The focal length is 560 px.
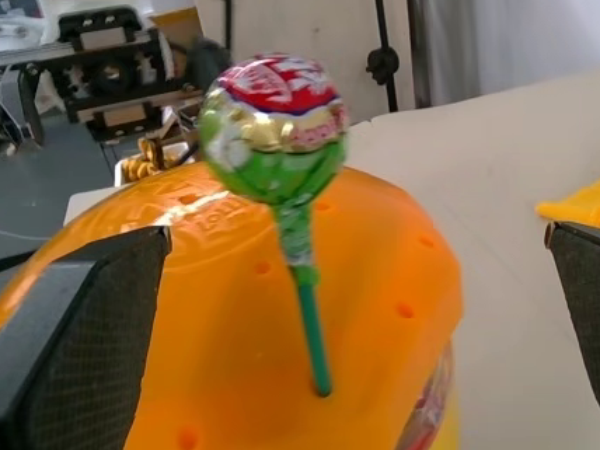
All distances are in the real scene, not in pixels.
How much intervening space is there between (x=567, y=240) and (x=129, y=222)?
0.436ft

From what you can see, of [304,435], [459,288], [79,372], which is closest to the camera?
[79,372]

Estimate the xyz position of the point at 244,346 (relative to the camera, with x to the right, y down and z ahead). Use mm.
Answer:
(-13, 28, 131)

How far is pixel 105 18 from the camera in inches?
10.02

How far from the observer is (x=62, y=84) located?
0.25 m

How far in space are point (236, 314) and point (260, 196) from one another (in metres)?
0.05

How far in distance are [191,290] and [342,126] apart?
0.07 meters

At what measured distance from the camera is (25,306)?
7.0 centimetres

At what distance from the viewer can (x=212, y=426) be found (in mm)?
124

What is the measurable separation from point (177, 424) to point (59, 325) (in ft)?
0.22

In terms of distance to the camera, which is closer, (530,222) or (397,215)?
(397,215)

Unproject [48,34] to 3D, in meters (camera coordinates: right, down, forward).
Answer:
(-0.115, -0.087, 0.256)

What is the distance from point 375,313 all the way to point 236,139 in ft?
0.23

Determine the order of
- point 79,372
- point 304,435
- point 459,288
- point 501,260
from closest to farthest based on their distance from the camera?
point 79,372
point 304,435
point 459,288
point 501,260

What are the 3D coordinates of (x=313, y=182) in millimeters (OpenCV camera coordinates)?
(2, -7, 95)

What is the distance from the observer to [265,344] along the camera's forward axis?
0.431 ft

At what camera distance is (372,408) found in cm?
12.9

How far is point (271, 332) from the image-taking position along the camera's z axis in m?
0.13

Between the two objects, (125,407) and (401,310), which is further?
(401,310)

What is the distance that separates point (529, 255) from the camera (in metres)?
0.46

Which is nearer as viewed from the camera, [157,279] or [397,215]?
[157,279]

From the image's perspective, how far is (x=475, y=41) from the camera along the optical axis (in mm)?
1169

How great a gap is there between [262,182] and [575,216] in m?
0.44
